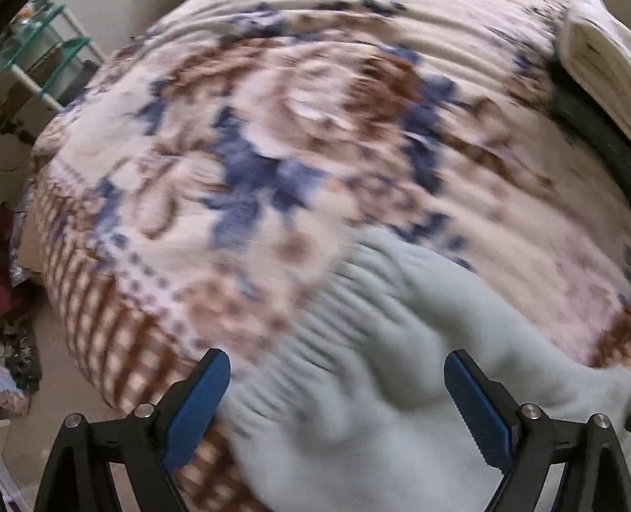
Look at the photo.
Operator: Give me the range from the camera to the surface at 192,478. Use a full sentence.
Robot: The distance from the camera to the surface at 192,478 is 0.169 m.
Operator: Can you tell if the surface at 221,216 is more than 0.14 m away from the camera?
Robot: Yes
Operator: Give me the range from the camera to the surface at 471,201. Use a full sentence.
Robot: The scene depth at the surface at 471,201 is 0.229 m.
Operator: Find the distance between the surface at 318,261 and the camera. Use a full sentence.
Robot: The surface at 318,261 lies at roughly 0.225 m from the camera.
Operator: At what distance from the camera does the surface at 108,272 appear? Use a full sentence.
Robot: The z-distance from the camera to the surface at 108,272 is 0.231 m.
Operator: Please determine how far apart the surface at 192,478 and the surface at 221,216 are. Use a full sentence.
Robot: Going straight from the surface at 192,478 to the surface at 221,216 covers 0.231 m.
